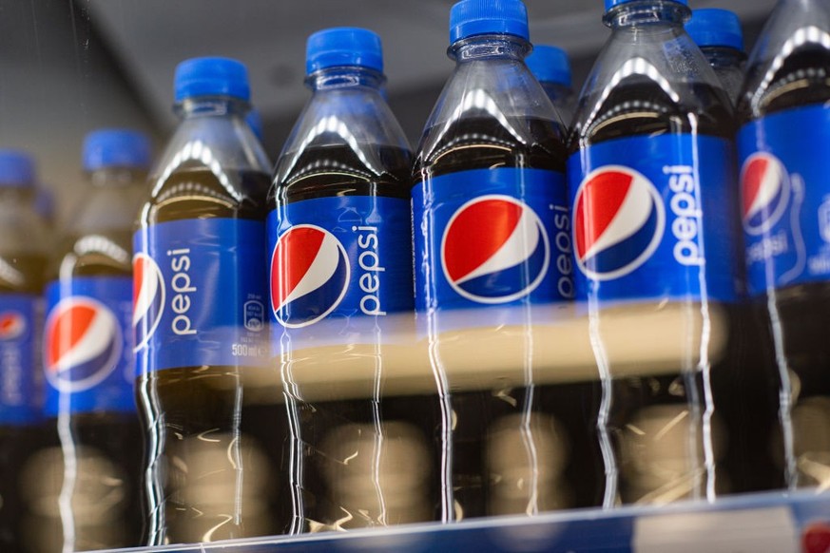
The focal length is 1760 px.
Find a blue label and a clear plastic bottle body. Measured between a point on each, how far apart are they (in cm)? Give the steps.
Blue label: pixel (655, 219), depth ≈ 67.0 cm
Clear plastic bottle body: pixel (508, 403), depth ≈ 72.5 cm
Gap in the image plane ≈ 9.1 cm
Depth gap = 72.5 - 67.0 = 5.5 cm
Distance = √(gap in the image plane² + depth gap²) = √(9.1² + 5.5²) = 10.6 cm
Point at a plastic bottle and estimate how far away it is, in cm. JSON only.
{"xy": [348, 297], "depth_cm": 72.5}
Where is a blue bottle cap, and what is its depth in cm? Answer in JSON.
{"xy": [343, 49], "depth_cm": 78.5}
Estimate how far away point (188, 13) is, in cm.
89.3
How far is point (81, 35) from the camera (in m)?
0.84
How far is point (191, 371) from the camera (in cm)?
76.0
